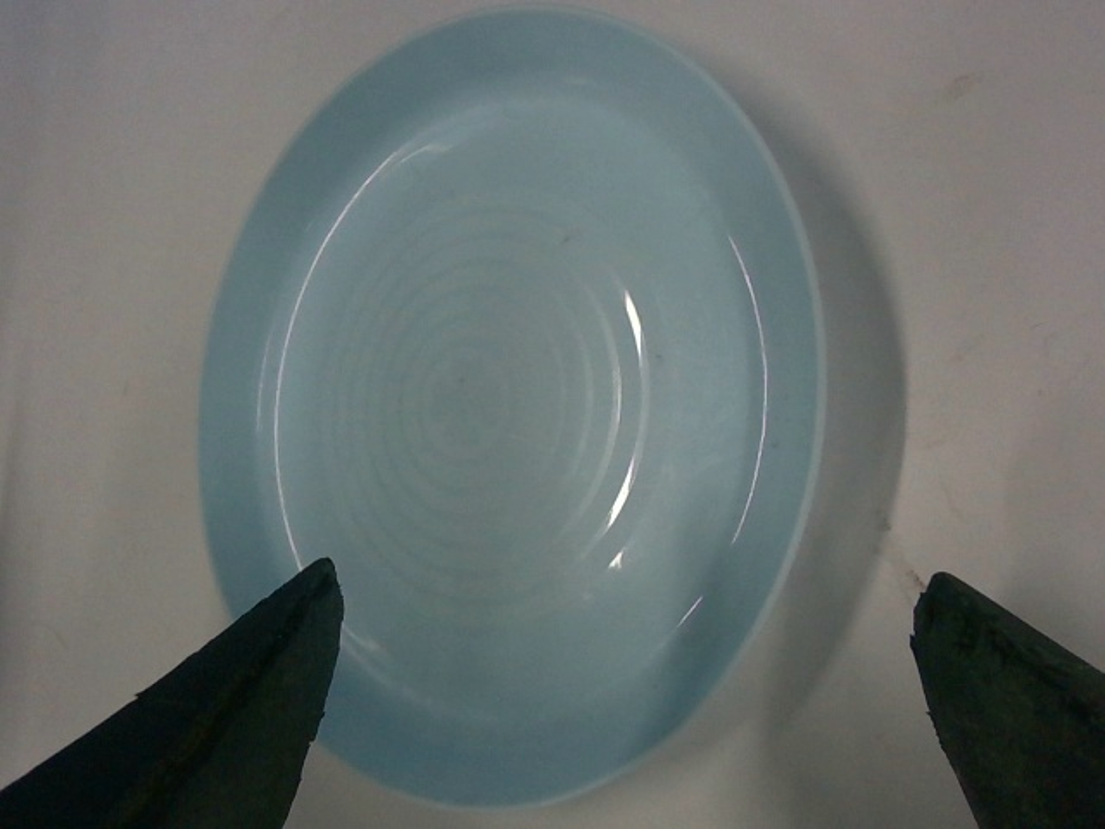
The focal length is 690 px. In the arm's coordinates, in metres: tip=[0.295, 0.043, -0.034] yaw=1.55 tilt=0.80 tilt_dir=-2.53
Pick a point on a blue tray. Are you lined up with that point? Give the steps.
Blue tray: at (501, 398)
Spot straight below the gripper: (723, 566)
Offset right in the picture ≈ -0.057 m
Offset up in the picture ≈ 0.036 m
Picture right, in the arm's axes = (cos(yaw), sin(yaw)) = (cos(1.55), sin(1.55)) = (0.021, 1.000)
Picture up, in the arm's axes = (-sin(yaw), cos(yaw)) = (-1.000, 0.021)
Move = offset right * picture right + offset up * picture up = -0.057 * (0.021, 1.000) + 0.036 * (-1.000, 0.021) = (-0.037, -0.056) m
Target = tip + move = (0.295, 0.043) + (-0.037, -0.056) = (0.258, -0.013) m
Distance to move = sqrt((-0.037)^2 + (-0.056)^2) = 0.067 m
Lined up (within 0.02 m)? 0.067 >= 0.02, so no
